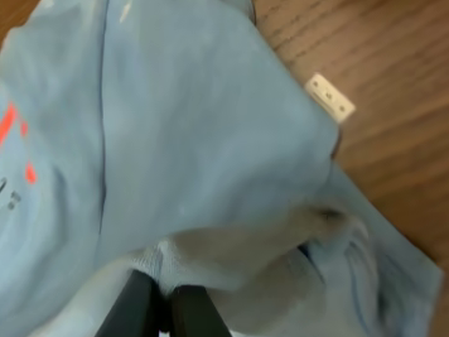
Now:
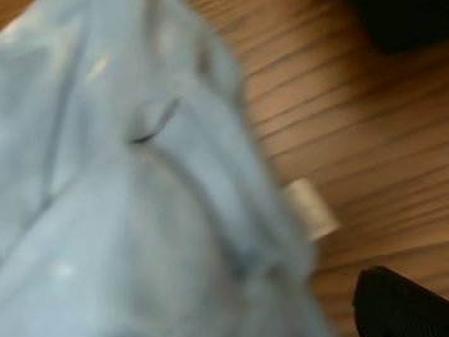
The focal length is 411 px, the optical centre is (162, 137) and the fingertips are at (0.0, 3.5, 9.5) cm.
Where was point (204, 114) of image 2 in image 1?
[222, 24]
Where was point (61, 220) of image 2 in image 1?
[119, 135]
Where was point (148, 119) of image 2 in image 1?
[174, 41]
